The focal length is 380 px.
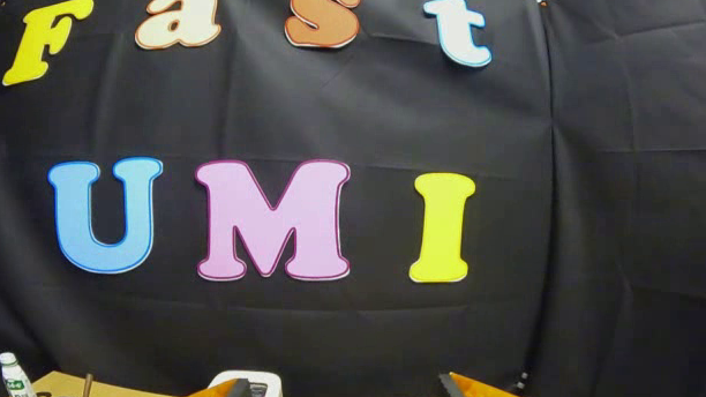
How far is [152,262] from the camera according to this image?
84.5cm

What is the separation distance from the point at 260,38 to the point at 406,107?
454mm

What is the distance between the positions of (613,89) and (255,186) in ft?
3.438

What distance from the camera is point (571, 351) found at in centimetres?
86.6

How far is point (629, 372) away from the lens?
0.679 meters

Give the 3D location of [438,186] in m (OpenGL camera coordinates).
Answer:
(0.226, 0.037, -0.967)

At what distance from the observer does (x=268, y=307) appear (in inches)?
34.75

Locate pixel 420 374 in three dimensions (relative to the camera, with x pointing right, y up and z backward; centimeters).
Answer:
(19.3, -55.2, -92.5)

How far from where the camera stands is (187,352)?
2.761 feet

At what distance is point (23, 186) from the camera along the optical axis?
2.355 feet

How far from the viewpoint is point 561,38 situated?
1.014 metres

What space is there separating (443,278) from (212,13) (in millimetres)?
1068

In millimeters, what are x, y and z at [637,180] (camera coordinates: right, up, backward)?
(754, 66, -781)

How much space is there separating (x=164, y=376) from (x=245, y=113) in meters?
0.837

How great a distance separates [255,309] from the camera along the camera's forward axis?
34.54 inches

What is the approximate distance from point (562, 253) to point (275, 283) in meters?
0.821

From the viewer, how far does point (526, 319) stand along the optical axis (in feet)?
3.259

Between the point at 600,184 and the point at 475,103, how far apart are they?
444mm
